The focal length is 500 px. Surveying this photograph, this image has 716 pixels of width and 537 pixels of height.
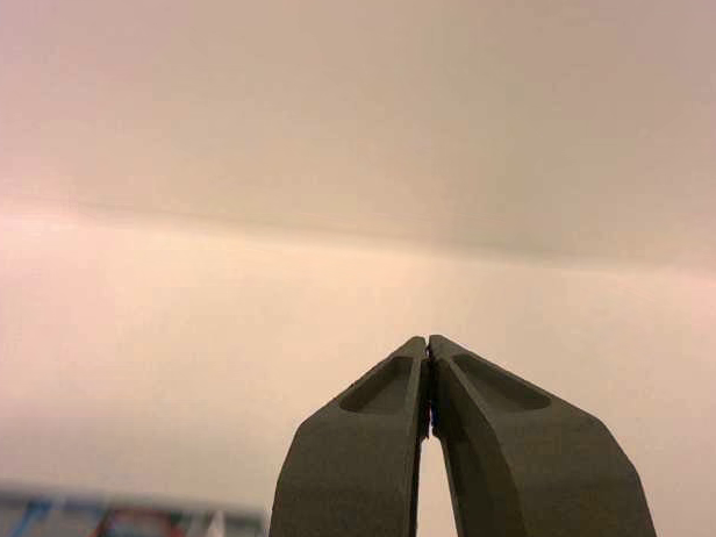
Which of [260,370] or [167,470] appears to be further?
[260,370]

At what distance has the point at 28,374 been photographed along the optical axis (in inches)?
21.87

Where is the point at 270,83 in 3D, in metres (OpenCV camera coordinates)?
(-0.095, -0.204, 0.553)

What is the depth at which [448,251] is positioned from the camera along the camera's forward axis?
25.40 inches

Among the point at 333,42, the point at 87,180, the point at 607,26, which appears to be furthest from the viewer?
the point at 87,180

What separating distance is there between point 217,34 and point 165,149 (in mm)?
185

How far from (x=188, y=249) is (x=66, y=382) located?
0.224 metres

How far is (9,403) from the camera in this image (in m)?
0.529

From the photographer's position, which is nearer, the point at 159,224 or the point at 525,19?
the point at 525,19

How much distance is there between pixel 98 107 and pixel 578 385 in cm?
64.5

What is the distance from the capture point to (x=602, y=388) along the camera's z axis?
1.555 feet

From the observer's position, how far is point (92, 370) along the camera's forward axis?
0.553 m

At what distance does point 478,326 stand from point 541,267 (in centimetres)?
13.2

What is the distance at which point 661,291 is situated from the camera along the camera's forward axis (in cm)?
56.1

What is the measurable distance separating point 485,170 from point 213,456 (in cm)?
41.4

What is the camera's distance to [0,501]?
361 millimetres

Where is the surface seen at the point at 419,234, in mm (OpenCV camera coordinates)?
(82, -45, 649)

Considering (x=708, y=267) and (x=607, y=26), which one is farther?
(x=708, y=267)

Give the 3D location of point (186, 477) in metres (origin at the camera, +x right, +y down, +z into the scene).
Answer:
(-0.151, 0.186, 0.452)

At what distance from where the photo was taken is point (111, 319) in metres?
0.609

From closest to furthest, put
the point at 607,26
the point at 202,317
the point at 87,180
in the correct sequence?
1. the point at 607,26
2. the point at 202,317
3. the point at 87,180

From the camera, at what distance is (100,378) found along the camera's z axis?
0.543 meters

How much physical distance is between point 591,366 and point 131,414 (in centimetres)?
46.7
